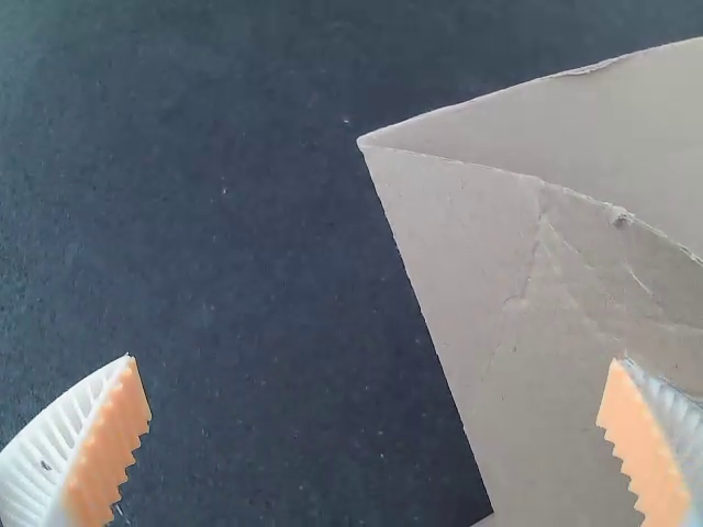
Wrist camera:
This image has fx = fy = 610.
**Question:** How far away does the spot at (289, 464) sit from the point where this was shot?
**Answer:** Approx. 257 mm

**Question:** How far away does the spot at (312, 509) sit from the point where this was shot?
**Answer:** Approx. 249 mm

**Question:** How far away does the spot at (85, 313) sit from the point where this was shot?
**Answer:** Approx. 275 mm

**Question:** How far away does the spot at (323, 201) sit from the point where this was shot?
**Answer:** Approx. 319 mm

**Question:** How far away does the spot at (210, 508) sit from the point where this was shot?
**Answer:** Approx. 243 mm

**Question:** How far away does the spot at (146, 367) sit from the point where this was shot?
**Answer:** Approx. 268 mm

